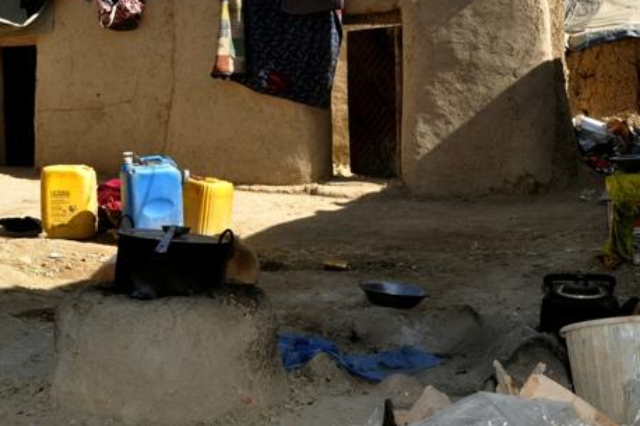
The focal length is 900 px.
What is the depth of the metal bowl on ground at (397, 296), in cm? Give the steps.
Edges: (361, 289), (427, 295)
Real size ≈ 36.2 cm
Size in the image = √((427 - 361)² + (295 - 289)²) = 66 px
Distance = focal length · real size / size in the image = 900 · 36.2 / 66 = 493.6 cm
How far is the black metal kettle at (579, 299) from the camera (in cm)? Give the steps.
Edges: (540, 304), (619, 303)
Real size ≈ 33.8 cm
Size in the image = √((619 - 540)² + (304 - 303)²) = 79 px
Distance = focal length · real size / size in the image = 900 · 33.8 / 79 = 385.1 cm
